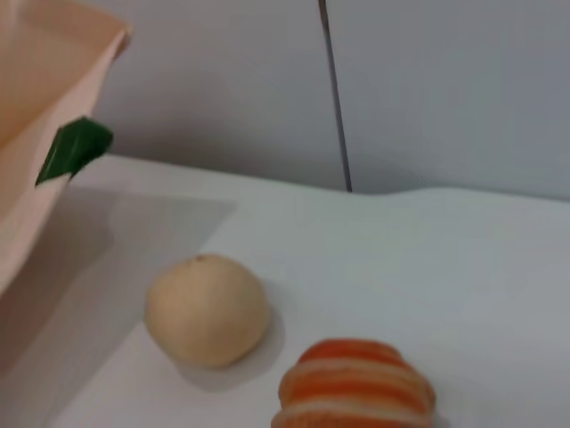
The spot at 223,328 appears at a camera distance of 31cm.
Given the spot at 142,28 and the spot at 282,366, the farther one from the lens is the spot at 142,28.
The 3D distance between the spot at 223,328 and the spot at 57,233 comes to 24cm.
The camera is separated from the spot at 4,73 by 38cm.
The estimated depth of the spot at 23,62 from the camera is 38cm.
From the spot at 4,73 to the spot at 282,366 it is 28cm.
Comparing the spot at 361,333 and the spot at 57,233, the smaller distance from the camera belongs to the spot at 361,333.
